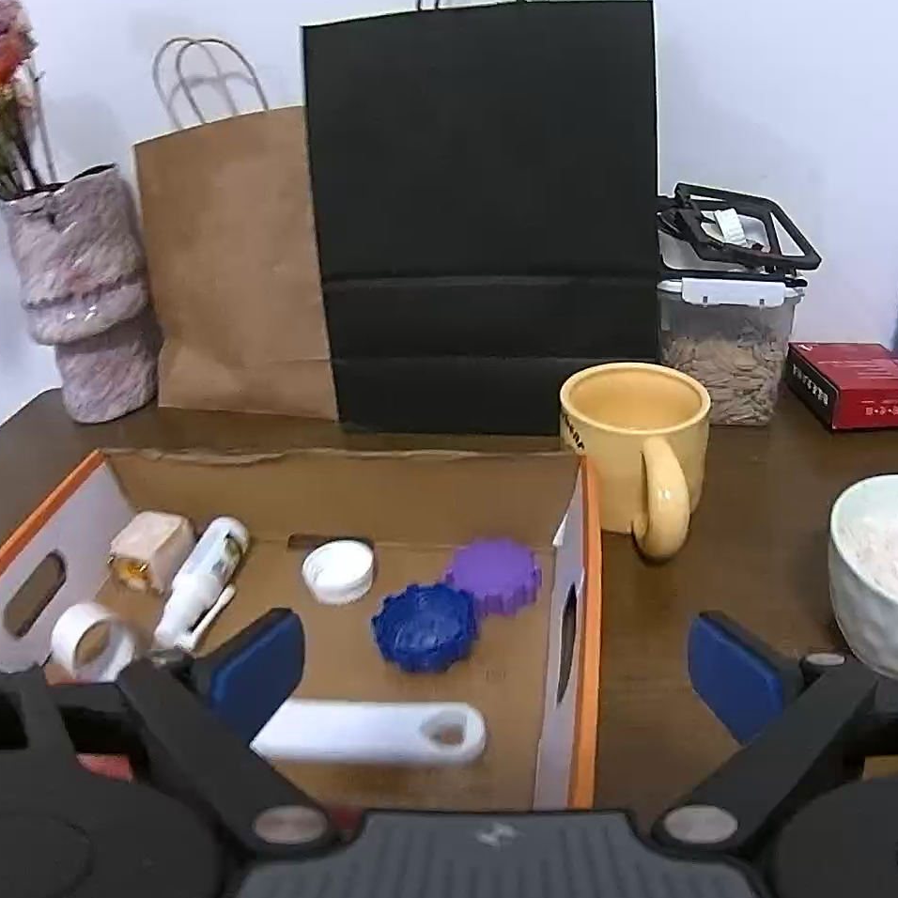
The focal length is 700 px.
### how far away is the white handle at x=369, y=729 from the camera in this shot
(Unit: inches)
11.5 in

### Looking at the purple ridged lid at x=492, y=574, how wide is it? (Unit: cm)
5.1 cm

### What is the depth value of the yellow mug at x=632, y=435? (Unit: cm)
39.5 cm

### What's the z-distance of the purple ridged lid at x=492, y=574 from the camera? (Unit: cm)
38.7 cm

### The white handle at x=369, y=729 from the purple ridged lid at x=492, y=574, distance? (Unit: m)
0.123 m

